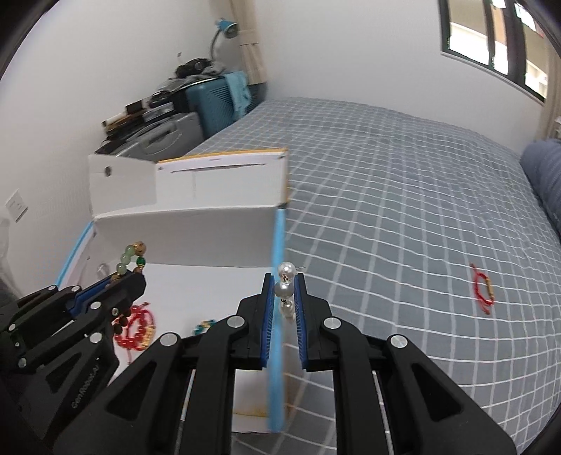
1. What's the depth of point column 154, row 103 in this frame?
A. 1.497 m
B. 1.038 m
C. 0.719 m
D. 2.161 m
C
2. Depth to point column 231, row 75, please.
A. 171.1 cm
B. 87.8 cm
B
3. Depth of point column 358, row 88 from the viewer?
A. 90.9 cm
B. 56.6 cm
A
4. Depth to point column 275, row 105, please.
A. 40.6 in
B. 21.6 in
A
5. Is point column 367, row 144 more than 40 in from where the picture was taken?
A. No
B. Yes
A
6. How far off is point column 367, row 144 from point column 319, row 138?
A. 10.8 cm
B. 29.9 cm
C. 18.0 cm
C
